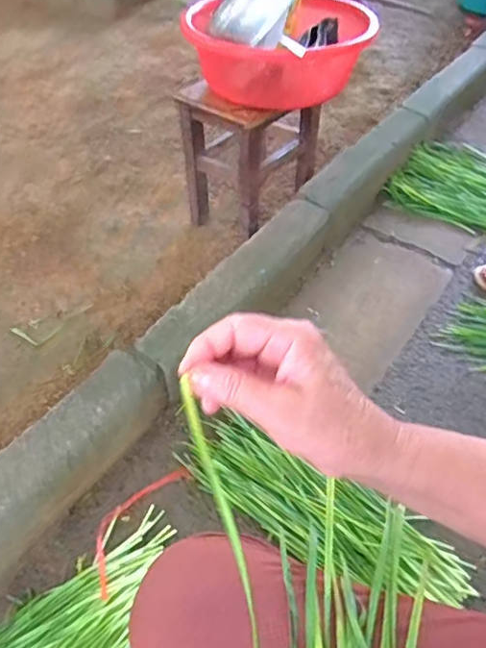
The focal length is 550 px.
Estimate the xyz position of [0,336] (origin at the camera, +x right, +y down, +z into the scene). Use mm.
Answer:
(-472, 25, 1068)

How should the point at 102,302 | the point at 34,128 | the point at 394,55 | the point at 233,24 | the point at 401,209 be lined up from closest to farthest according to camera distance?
the point at 233,24 < the point at 102,302 < the point at 401,209 < the point at 34,128 < the point at 394,55

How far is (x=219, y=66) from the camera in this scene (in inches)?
39.10

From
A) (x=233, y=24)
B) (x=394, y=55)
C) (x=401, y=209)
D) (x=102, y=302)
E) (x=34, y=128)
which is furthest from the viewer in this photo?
(x=394, y=55)

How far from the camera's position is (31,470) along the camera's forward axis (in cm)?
75.7

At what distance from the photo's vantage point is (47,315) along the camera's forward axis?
1111 mm

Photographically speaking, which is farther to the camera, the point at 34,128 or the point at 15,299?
the point at 34,128

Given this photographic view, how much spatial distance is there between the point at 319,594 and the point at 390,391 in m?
0.697

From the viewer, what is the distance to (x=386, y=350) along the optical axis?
3.630 feet

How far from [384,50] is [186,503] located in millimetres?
1870

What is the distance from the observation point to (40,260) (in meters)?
1.208

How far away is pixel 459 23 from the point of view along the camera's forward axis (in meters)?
2.256

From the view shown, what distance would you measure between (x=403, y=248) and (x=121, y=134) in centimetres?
83.1

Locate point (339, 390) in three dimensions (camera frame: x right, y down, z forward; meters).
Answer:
(0.052, 0.036, 0.301)

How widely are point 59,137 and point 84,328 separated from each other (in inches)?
30.02

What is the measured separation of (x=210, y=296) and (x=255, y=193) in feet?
0.840

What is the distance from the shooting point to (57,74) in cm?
183.3

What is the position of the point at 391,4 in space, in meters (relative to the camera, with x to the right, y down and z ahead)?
(0.633, -1.363, 2.392)

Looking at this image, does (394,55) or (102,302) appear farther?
(394,55)

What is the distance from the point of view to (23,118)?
1.679 m

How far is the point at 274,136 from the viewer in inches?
58.29

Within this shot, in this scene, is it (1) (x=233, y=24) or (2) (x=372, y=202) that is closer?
(1) (x=233, y=24)

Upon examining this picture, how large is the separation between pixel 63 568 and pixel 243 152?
0.800 m
